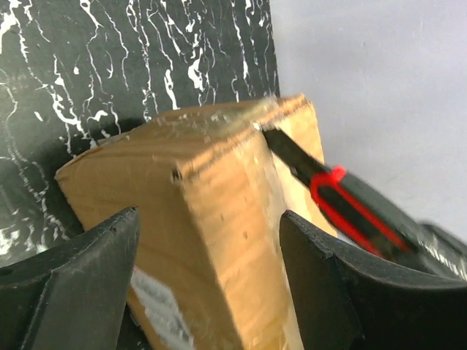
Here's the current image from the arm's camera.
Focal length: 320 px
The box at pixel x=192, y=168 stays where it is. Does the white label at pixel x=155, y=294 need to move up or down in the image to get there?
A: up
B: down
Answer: A
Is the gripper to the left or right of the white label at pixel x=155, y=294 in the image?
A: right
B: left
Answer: A
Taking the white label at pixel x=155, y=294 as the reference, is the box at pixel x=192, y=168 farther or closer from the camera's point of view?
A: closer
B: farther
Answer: A
